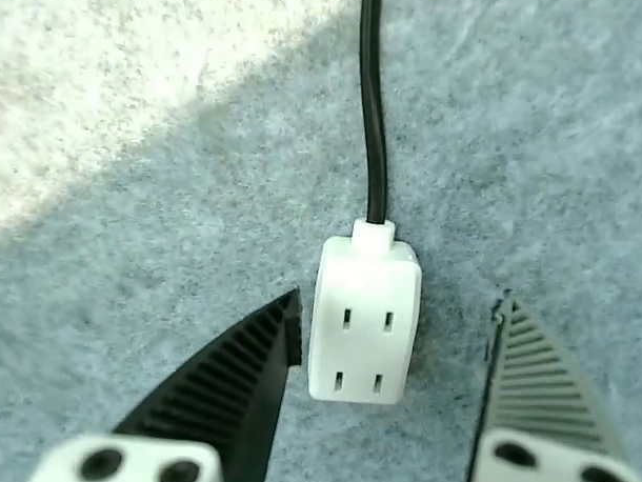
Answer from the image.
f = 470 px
Is the white outlet socket block at pixel [364, 321] or the spot at [163, 305] the nearer one? Use a full sentence. Comparing the white outlet socket block at pixel [364, 321] with the spot at [163, 305], the nearer to the camera is the white outlet socket block at pixel [364, 321].
Is the spot at [467, 353] or the spot at [480, 173] the nearer one? Use a full sentence. Comparing the spot at [467, 353] with the spot at [480, 173], the nearer to the camera is the spot at [480, 173].
Is the spot at [169, 199] or the spot at [570, 29] the nearer one? Use a full sentence. Comparing the spot at [169, 199] with the spot at [570, 29], the nearer to the camera is the spot at [570, 29].
how far between the spot at [467, 353] and the white outlet socket block at pixel [364, 321]
Use a full sentence. A straight line from the spot at [467, 353] to the white outlet socket block at pixel [364, 321] would be 5.3 cm long.
More than 30 cm between the camera and the spot at [625, 65]? Answer yes or no. no
Depth estimate for the spot at [343, 377], please. Use a full sentence. The image puts the spot at [343, 377] at a depth of 13.6 cm.
